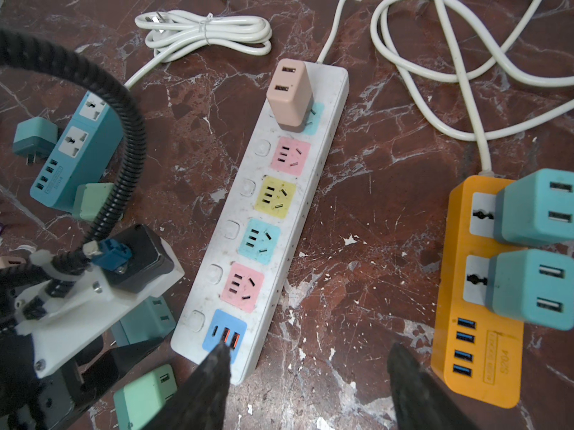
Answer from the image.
### For my lab report, what is the width of the beige-pink cube adapter?
[a] 7.0 centimeters [b] 20.2 centimeters [c] 4.2 centimeters [d] 11.9 centimeters
[c]

### For this image, determine the depth of the beige-pink cube adapter.
[a] 40.9 centimeters [b] 10.2 centimeters [c] 5.1 centimeters [d] 20.4 centimeters
[d]

